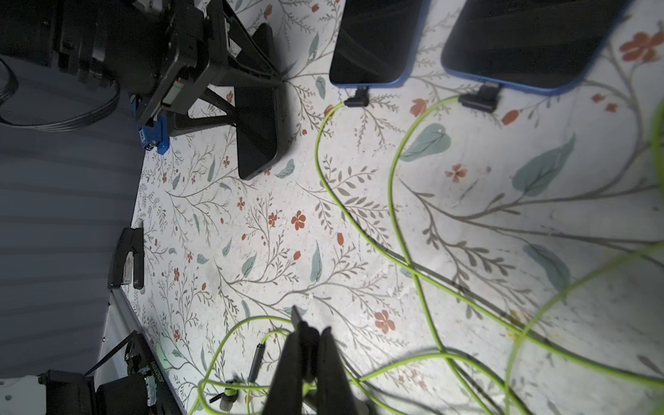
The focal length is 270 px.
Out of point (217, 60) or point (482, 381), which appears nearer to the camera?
point (482, 381)

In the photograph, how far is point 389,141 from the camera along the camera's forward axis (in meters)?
0.19

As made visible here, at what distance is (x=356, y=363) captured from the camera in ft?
0.64

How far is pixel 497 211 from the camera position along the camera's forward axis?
15.2cm

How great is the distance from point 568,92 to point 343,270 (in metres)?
0.16

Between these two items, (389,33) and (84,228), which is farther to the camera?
(84,228)

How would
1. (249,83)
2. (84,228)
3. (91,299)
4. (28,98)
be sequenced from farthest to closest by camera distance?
(91,299) → (84,228) → (28,98) → (249,83)

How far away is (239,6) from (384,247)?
0.35 meters

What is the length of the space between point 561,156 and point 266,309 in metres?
0.24

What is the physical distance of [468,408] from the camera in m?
0.15

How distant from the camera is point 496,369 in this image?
0.482 ft

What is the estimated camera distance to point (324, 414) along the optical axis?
63mm

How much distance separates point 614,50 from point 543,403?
157mm

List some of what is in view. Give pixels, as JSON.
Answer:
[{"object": "black plug", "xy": [297, 314]}]

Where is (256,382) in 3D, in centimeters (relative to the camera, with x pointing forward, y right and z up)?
(25.4, -7.4, -15.6)

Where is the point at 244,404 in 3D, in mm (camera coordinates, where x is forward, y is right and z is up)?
(259, -86, -179)

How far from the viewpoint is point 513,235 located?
0.482 feet

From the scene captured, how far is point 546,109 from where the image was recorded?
14.3 cm
